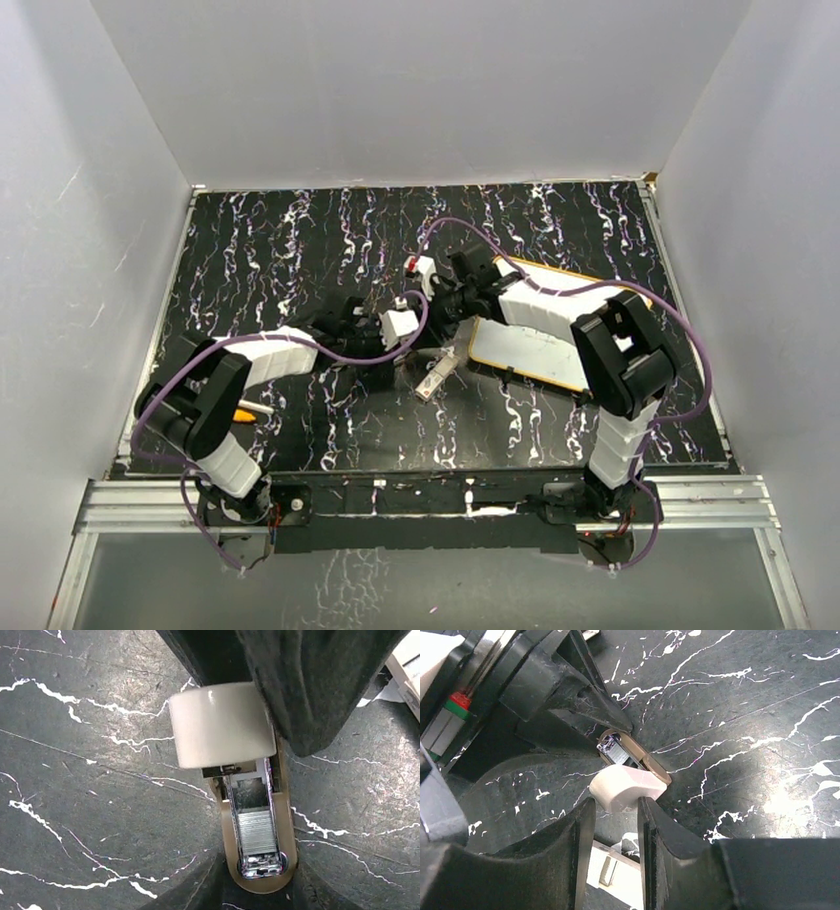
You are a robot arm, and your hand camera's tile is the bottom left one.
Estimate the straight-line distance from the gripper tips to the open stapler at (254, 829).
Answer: about 0.023 m
